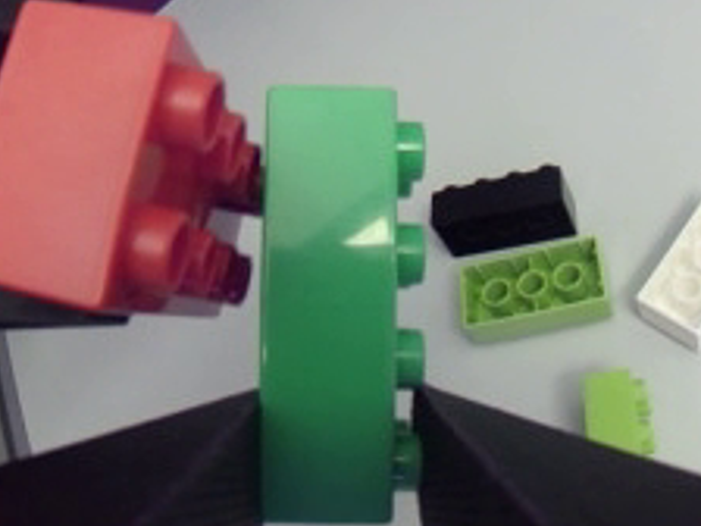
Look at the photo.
Query: How broad is the green brick located at (333, 302) in mm?
Result: 22 millimetres
Query: Please compute the straight-line distance between the red brick located at (92, 161) and the green brick located at (333, 302). Use mm.
Result: 58 millimetres
Query: Tell me the actual length of the green brick located at (333, 302). Use mm.
Result: 75 millimetres
Query: Who is nearer to the camera, the red brick located at (92, 161) or the green brick located at (333, 302)?
Result: The red brick
